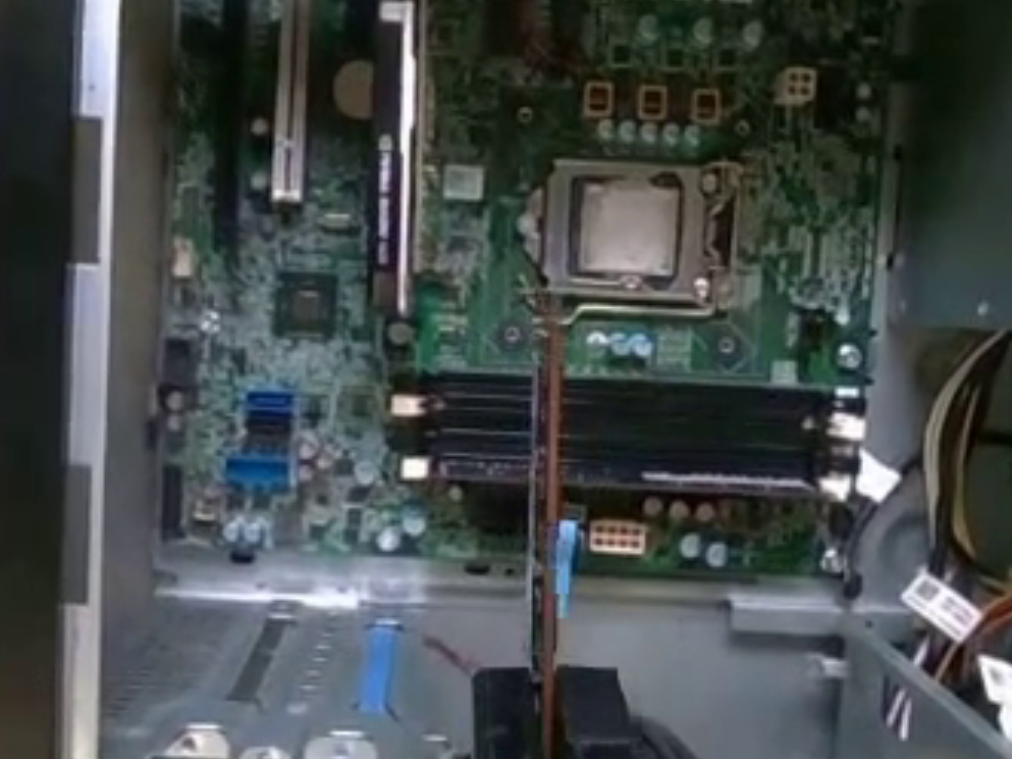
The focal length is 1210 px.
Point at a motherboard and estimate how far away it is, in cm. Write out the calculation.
Pixel: (469, 111)
Edge pixels: (171, 195), (880, 229)
Size in pixels = √((880 − 171)² + (229 − 195)²) = 710 px
Real size ≈ 24.6 cm
Distance from the camera = focal length × real size ÷ size in pixels = 1210 × 24.6 ÷ 710 = 41.9 cm
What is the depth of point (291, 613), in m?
0.419
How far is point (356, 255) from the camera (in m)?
0.419
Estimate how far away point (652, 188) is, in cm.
41.3
